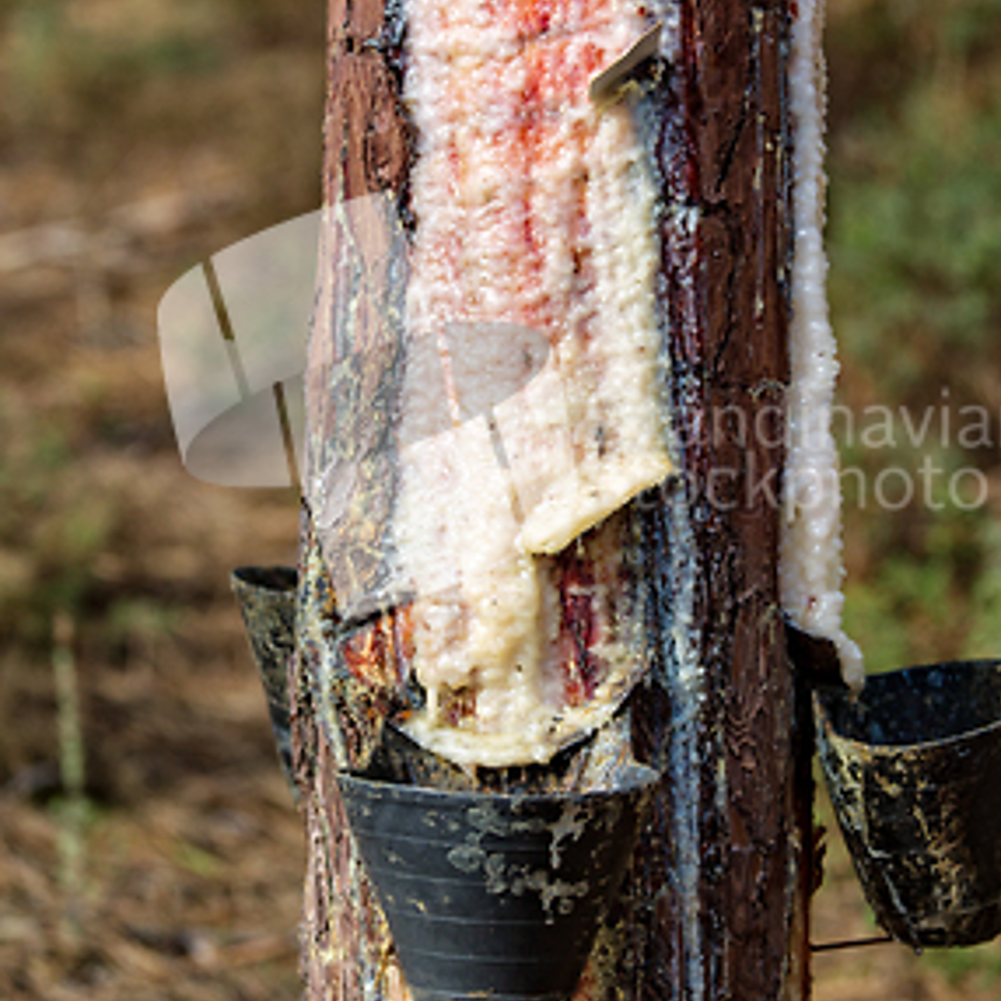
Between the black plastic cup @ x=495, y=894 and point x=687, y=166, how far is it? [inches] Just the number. 14.2
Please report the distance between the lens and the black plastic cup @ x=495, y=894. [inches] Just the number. 36.1
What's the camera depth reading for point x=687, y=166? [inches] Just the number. 39.1
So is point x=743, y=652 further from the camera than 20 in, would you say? Yes.
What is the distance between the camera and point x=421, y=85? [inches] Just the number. 39.8
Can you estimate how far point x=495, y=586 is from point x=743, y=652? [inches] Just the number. 5.1
